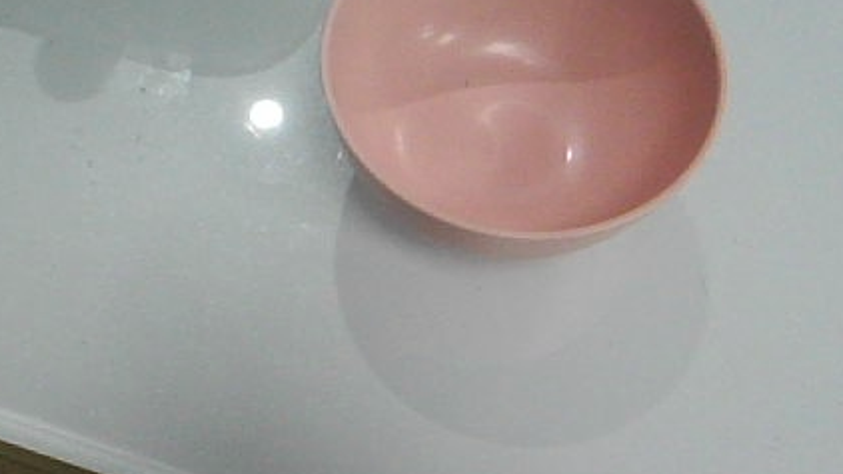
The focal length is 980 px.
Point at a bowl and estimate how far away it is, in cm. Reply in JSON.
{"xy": [522, 63], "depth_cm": 37.6}
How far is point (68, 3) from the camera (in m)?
0.408
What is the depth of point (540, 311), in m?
0.357
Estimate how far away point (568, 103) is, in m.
0.366
